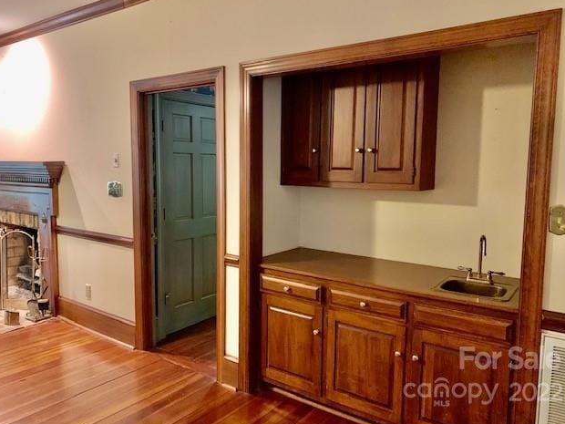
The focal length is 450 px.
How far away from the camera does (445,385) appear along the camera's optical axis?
2196 millimetres

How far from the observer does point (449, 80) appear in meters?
2.62

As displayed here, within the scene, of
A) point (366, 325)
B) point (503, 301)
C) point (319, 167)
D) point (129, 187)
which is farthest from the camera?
point (129, 187)

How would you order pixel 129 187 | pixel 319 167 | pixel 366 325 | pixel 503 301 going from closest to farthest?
pixel 503 301 → pixel 366 325 → pixel 319 167 → pixel 129 187

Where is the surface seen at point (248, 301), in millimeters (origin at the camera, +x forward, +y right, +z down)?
(2861, -219, 572)

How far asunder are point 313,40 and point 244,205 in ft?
3.43

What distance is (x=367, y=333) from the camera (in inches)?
96.1

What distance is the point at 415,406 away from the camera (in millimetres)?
2308

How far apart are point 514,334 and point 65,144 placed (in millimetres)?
3785

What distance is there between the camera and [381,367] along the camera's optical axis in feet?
7.90

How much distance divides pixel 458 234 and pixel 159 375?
225cm

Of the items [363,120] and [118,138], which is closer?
[363,120]

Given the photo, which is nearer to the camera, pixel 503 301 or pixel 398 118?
pixel 503 301

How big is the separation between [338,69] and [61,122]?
2685 mm

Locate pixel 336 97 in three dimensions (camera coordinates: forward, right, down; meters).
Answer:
(2.78, 0.34, -0.71)

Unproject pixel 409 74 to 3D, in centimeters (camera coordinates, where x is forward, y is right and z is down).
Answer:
(249, 71, -77)

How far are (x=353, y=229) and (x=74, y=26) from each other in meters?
2.88

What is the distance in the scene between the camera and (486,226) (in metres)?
2.54

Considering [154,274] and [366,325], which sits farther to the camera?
[154,274]

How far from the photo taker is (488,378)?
6.76 feet

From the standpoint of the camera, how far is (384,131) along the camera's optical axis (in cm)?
261

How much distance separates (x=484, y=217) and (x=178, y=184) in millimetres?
2417

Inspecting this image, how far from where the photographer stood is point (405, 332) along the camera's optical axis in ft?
7.56
